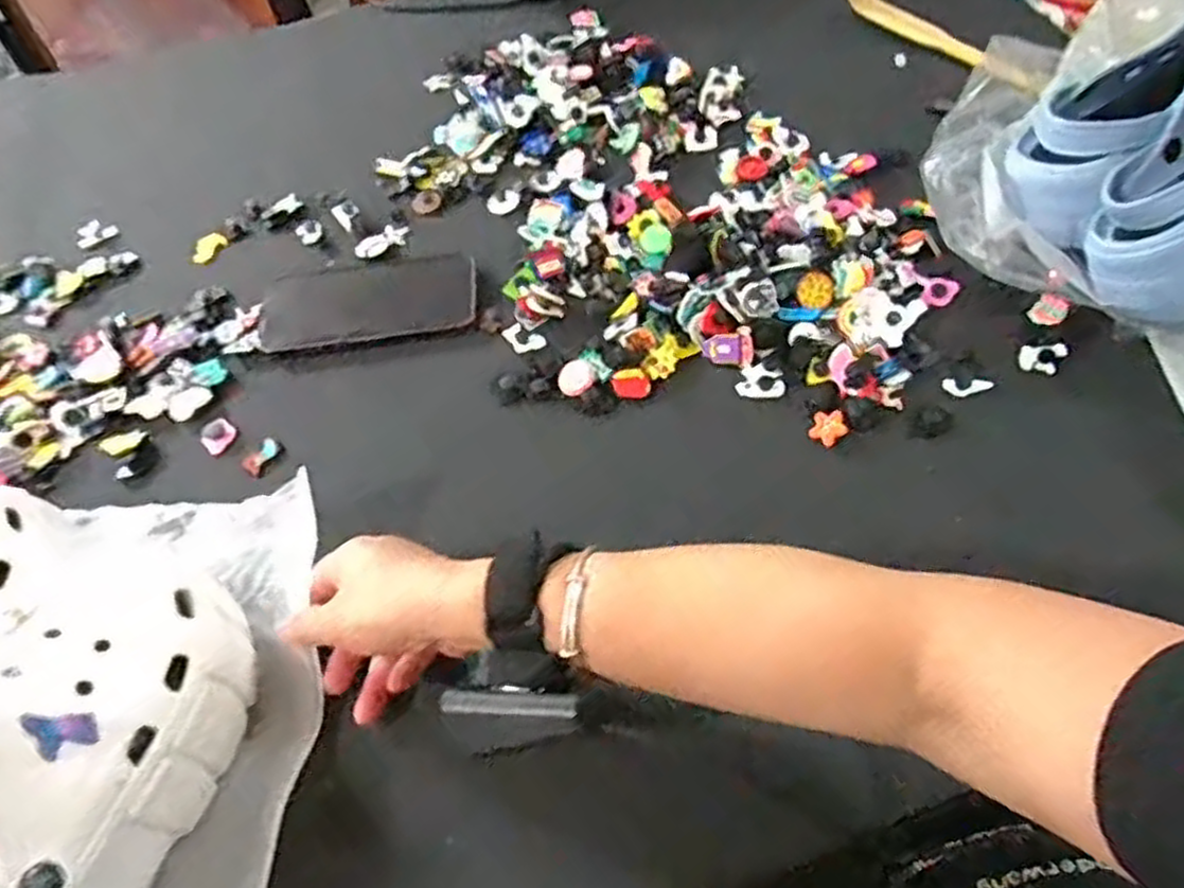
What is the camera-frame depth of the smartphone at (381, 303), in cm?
62.4
